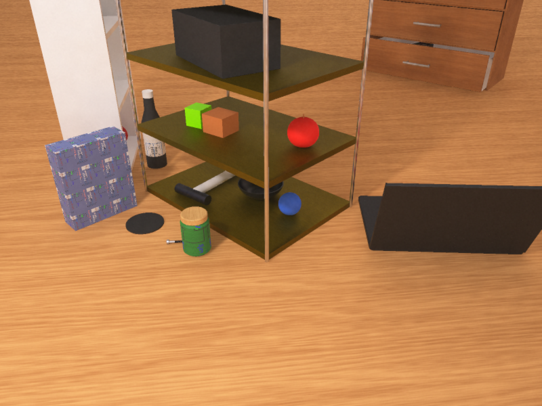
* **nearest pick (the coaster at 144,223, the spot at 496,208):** The spot at 496,208.
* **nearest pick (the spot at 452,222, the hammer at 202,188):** The spot at 452,222.
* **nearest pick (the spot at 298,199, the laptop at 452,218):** The laptop at 452,218.
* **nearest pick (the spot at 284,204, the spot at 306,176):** The spot at 284,204.
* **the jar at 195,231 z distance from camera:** 100.4 cm.
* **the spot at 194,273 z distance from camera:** 99.5 cm.
